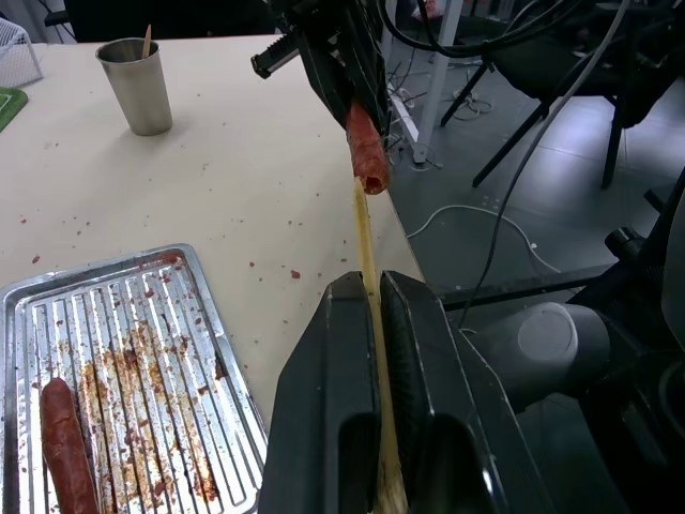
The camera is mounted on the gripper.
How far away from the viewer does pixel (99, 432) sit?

approx. 24.0cm

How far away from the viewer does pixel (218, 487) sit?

approx. 22.3cm

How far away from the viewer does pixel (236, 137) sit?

approx. 46.7cm

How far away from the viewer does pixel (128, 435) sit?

approx. 23.9cm

